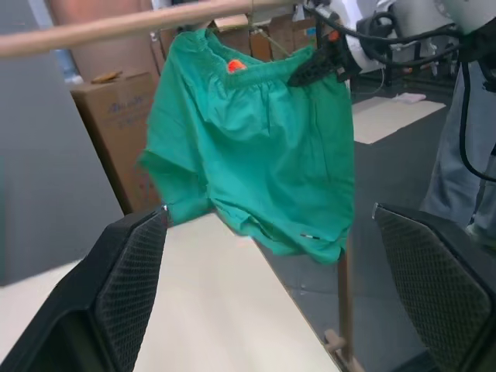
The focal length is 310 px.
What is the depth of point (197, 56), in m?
0.421
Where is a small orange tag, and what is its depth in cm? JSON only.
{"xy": [235, 65], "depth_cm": 42.4}
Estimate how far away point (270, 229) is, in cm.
46.8
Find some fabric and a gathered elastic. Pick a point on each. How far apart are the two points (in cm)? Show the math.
Fabric: pixel (245, 145), depth ≈ 44.3 cm
Gathered elastic: pixel (212, 54), depth ≈ 42.0 cm
Offset in the image plane ≈ 13.1 cm
Depth offset = 44.3 - 42.0 = 2.3 cm
Total distance = sqrt(offset in the image plane^2 + depth offset^2) = sqrt(13.1^2 + 2.3^2) = 13.3 cm
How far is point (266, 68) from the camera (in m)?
0.412
